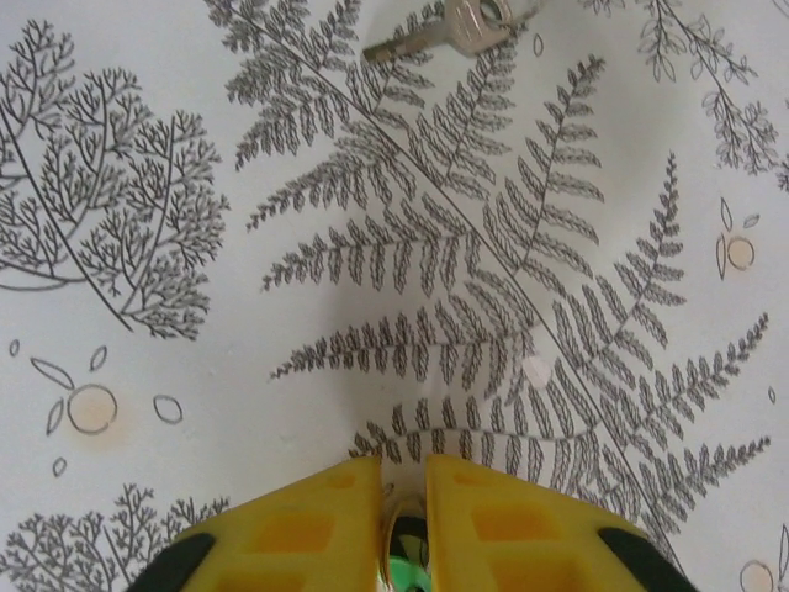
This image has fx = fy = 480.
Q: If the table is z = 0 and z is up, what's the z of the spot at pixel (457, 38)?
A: Roughly 0.0 cm.
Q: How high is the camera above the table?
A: Roughly 9.9 cm.
